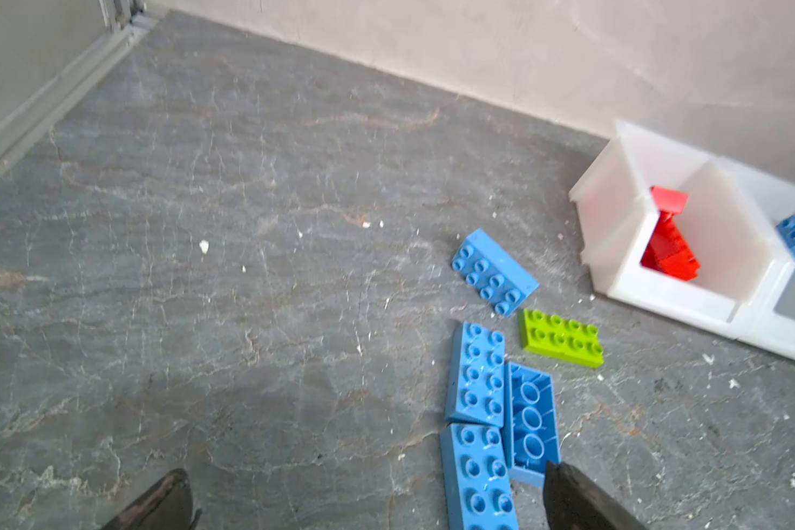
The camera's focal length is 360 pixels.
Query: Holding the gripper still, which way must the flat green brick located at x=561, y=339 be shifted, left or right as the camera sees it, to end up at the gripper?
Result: left
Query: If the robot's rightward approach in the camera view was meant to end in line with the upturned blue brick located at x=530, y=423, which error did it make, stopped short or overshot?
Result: stopped short
